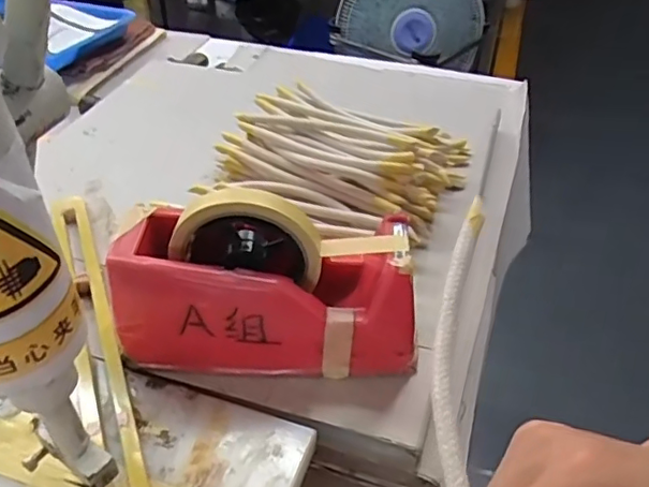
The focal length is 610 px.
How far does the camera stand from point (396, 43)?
166.8 centimetres

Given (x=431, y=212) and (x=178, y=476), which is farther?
(x=431, y=212)

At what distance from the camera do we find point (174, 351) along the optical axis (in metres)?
0.406

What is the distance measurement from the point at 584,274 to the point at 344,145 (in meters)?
1.551

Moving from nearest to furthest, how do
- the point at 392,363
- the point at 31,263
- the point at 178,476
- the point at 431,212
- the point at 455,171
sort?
the point at 31,263 → the point at 178,476 → the point at 392,363 → the point at 431,212 → the point at 455,171

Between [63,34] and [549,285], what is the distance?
1.442 meters

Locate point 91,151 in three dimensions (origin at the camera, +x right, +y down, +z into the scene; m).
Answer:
(-0.236, -0.093, 0.614)

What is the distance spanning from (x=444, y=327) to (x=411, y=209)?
26.1 centimetres

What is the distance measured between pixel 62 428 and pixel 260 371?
0.139 metres

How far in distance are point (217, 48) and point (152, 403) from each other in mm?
659

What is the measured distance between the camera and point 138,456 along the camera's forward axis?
1.190ft

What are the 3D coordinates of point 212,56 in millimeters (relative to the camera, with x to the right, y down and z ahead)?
(-166, -278, 904)

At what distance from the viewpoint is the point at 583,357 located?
6.677ft

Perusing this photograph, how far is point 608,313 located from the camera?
212.2cm

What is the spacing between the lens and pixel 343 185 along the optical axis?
1.695ft

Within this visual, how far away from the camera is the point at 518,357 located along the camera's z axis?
6.150 ft

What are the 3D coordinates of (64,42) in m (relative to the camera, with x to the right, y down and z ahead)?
(-0.377, -0.292, 0.879)

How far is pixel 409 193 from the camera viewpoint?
0.509 metres

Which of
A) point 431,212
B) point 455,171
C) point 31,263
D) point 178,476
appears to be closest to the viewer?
point 31,263

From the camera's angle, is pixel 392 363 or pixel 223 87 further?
pixel 223 87

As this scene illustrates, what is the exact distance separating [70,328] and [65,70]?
0.658 m

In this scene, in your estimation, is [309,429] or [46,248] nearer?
[46,248]

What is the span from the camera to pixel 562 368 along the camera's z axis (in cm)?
205.4
